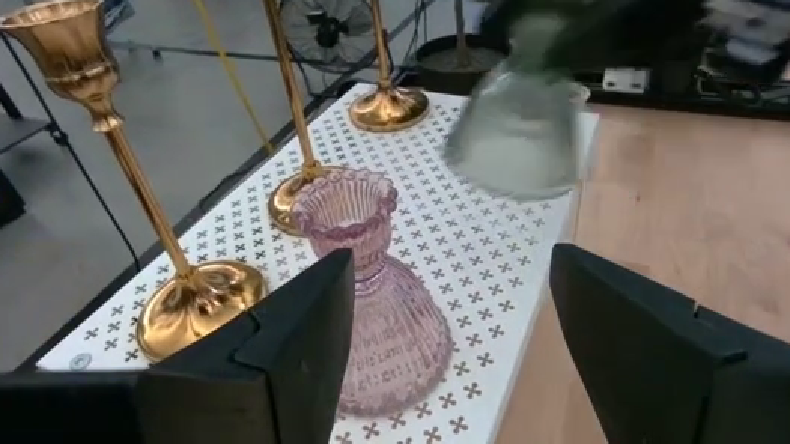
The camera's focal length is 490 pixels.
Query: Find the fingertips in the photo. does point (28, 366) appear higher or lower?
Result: Point (28, 366) is lower in the photo.
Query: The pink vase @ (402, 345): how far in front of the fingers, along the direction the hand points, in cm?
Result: Close to 6.5 centimeters.
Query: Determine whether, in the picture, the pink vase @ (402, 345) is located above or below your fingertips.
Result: The pink vase @ (402, 345) appears below the fingertips in the picture.
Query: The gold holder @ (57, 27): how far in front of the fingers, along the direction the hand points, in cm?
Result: Close to 6.4 centimeters.
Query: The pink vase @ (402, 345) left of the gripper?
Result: yes
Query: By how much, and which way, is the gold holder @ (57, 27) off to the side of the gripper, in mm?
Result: 121 millimeters to the left.
